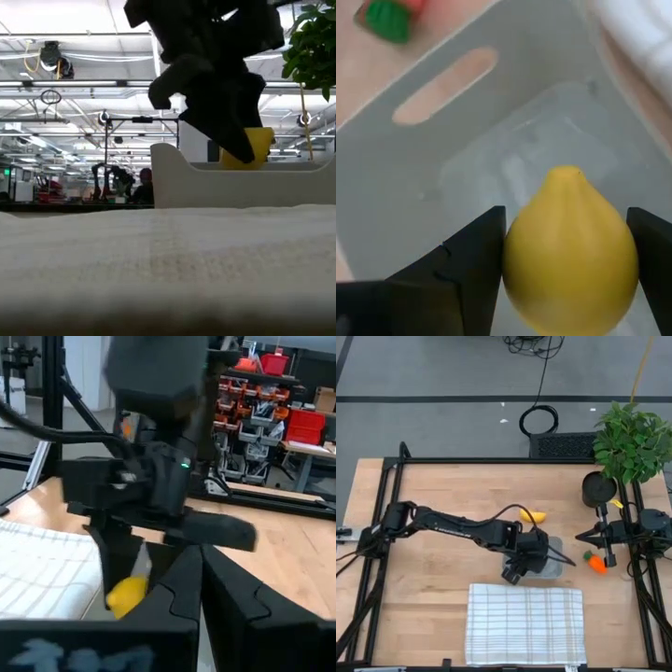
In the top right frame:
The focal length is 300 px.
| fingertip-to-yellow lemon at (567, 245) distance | 1.2 inches |
